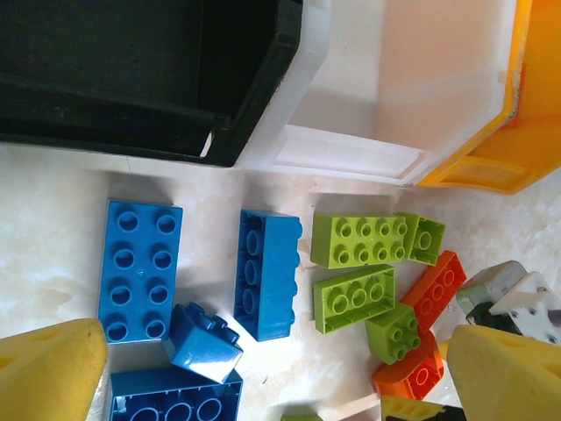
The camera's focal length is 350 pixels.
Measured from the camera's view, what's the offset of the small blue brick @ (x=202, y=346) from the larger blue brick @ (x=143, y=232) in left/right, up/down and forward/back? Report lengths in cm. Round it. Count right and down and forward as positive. +2, +5, +1
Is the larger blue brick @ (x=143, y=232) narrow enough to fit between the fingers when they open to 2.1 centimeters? No.
